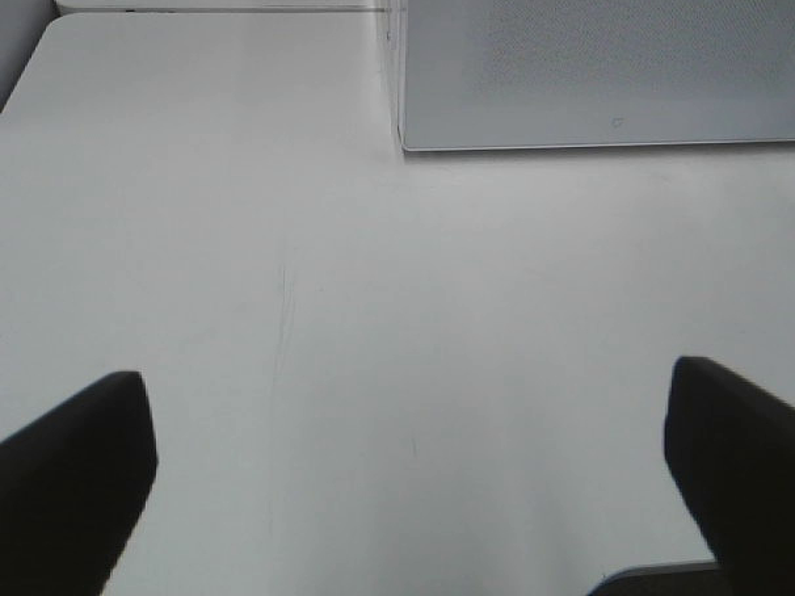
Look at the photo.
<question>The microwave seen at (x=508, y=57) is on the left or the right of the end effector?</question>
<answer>right</answer>
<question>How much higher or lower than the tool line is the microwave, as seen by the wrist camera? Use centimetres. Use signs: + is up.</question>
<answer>3.7</answer>
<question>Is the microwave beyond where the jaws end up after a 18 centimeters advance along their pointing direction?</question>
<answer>Yep.</answer>
